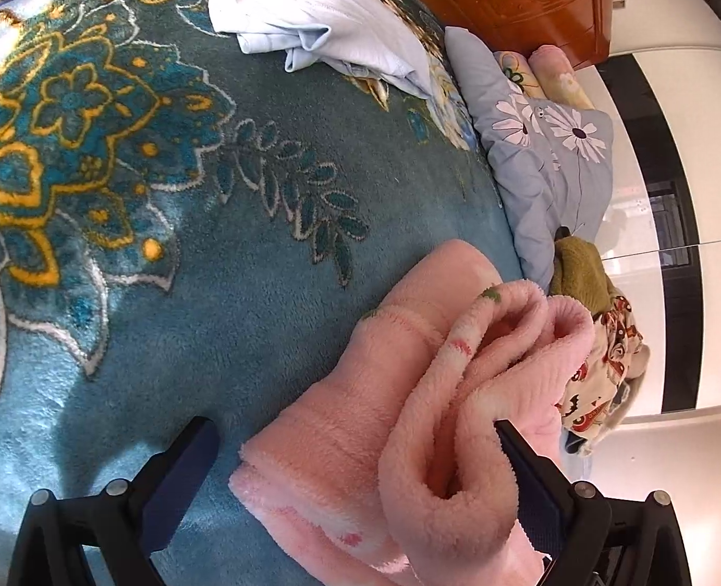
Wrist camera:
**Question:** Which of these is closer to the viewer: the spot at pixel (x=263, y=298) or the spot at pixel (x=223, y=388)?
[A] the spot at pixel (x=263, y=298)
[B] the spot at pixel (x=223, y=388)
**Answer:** [B]

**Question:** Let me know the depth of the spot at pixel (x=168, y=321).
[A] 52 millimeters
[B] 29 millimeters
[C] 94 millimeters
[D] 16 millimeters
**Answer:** [C]

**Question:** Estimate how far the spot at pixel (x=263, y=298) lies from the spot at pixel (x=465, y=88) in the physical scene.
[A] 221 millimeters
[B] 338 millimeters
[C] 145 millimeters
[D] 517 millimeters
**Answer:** [D]

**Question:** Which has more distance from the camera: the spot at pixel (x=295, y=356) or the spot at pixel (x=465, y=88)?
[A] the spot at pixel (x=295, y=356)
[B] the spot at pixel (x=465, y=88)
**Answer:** [B]

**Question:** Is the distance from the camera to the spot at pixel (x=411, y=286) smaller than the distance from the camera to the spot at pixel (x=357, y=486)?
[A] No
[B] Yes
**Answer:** [A]

